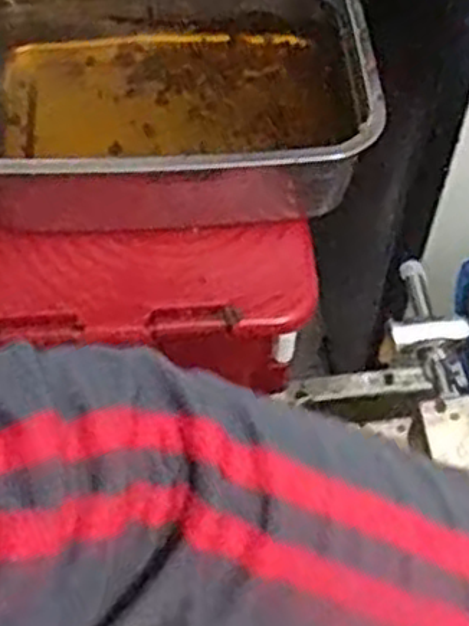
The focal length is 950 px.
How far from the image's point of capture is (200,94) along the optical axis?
0.51 m

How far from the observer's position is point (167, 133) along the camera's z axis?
1.613ft

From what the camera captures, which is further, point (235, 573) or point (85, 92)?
point (85, 92)

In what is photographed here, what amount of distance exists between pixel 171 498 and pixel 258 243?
254mm

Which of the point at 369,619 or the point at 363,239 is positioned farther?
the point at 363,239

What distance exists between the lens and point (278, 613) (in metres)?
0.27

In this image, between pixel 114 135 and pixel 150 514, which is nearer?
pixel 150 514

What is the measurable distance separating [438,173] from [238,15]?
148mm

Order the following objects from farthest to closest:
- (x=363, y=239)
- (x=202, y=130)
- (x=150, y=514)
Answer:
(x=363, y=239) > (x=202, y=130) > (x=150, y=514)

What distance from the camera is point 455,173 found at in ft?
1.77

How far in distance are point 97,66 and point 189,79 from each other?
50mm

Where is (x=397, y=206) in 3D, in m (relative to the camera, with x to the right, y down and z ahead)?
(0.098, -0.064, 0.564)

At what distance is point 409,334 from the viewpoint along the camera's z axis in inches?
18.87

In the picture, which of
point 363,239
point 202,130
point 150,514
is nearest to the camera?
point 150,514

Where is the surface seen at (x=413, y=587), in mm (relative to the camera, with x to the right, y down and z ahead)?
(50, 75, 273)

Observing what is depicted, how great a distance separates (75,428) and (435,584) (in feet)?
0.36

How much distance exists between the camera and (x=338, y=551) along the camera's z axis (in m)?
0.27

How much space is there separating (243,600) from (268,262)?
246 millimetres

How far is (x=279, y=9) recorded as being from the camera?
52.1 cm

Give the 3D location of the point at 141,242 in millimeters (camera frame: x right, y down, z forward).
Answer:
(-47, -36, 486)

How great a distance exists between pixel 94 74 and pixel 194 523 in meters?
0.32

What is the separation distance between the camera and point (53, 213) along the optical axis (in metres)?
0.48

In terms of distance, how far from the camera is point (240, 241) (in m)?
0.50
